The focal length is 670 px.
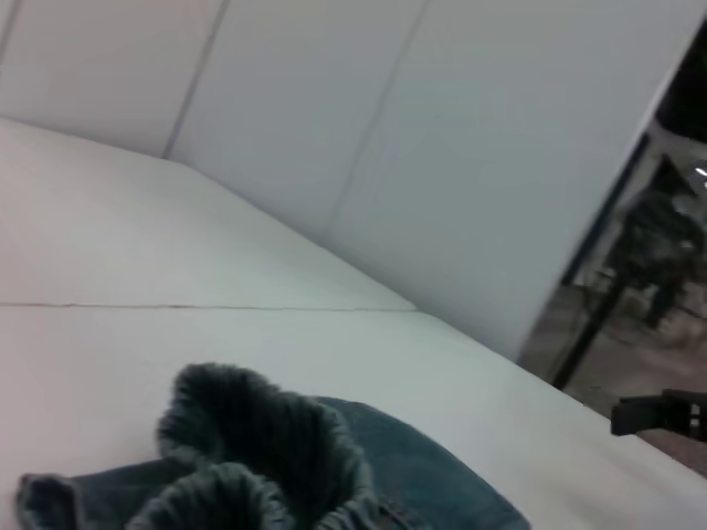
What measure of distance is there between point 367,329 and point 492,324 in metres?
0.27

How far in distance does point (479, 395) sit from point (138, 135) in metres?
0.82

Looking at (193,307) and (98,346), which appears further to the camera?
(193,307)

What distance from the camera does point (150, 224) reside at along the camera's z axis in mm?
823

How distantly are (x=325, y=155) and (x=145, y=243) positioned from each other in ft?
1.58

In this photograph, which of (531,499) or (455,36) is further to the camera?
(455,36)

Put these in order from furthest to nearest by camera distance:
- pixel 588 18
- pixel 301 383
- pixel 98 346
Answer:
pixel 588 18, pixel 301 383, pixel 98 346

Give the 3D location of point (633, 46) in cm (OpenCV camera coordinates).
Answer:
(38.6, -29.9, 91.3)

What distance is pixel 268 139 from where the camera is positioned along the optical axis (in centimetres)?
121.7

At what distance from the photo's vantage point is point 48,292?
52.4 centimetres

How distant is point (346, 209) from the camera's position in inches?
44.36

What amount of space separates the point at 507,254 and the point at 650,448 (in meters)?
0.32

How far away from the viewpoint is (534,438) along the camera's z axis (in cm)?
67.1

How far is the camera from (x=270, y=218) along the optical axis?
1.19 metres

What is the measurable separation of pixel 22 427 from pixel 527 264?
749 mm

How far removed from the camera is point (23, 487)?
0.29 metres

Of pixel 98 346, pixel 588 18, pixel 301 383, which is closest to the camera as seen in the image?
pixel 98 346

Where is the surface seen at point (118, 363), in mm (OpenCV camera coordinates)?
(-155, 65, 461)

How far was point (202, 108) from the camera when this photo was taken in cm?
128.1

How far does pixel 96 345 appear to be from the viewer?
1.554 feet

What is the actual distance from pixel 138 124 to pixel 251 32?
26.3 centimetres

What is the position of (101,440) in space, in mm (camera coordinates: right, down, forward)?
(-134, 94, 372)

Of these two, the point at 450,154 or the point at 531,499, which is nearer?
the point at 531,499
